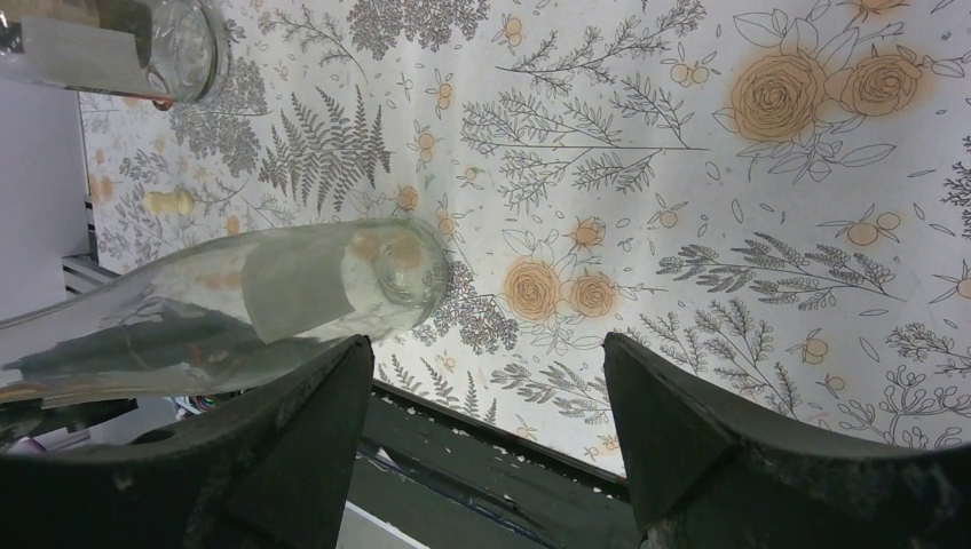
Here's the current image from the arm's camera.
In image terms, is the bottle at (213, 319) left of the end effector?
1: Yes
2: No
1: Yes

Tell me whether the jaws would still fall short of the bottle at (213, 319) once pushed 0.09 metres along their axis.
1: Yes
2: No
2: No

